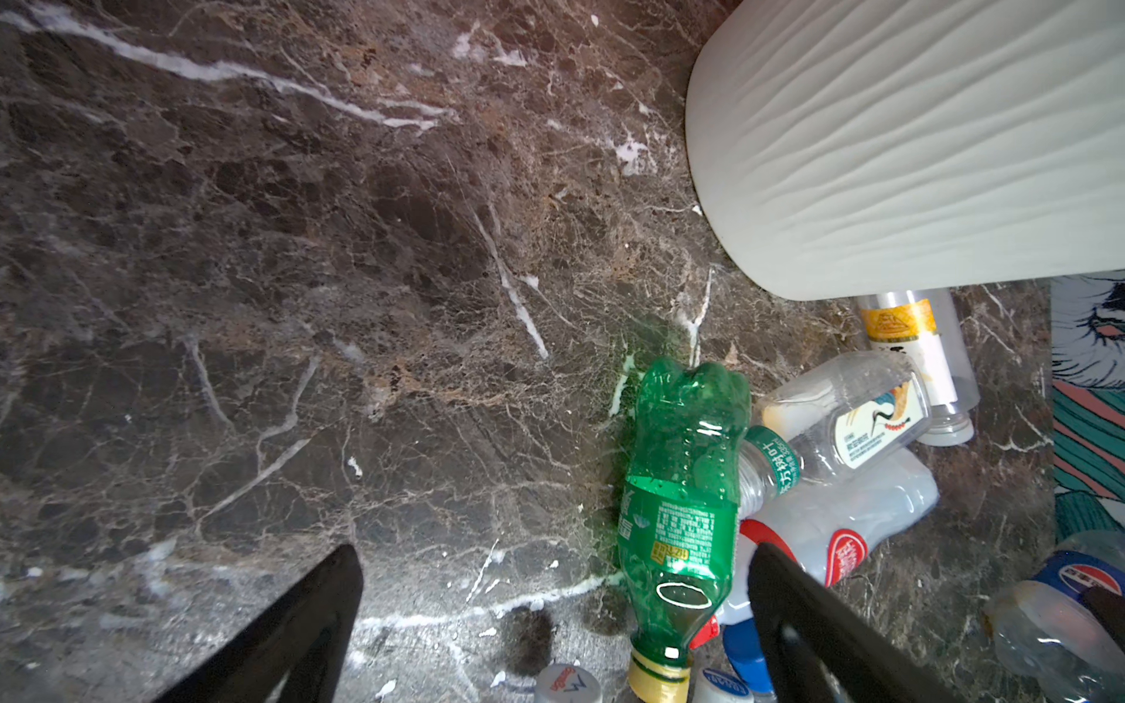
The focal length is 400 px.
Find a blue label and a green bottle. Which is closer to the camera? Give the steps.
Blue label: pixel (724, 682), depth ≈ 22.3 cm
Green bottle: pixel (677, 525), depth ≈ 19.1 cm
Compare the depths: 19.1 < 22.3
Closer to the camera: green bottle
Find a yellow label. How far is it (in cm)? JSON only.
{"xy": [900, 323], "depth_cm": 32.3}
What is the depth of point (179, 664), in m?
0.15
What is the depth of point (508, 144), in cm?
22.8
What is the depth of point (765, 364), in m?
0.30
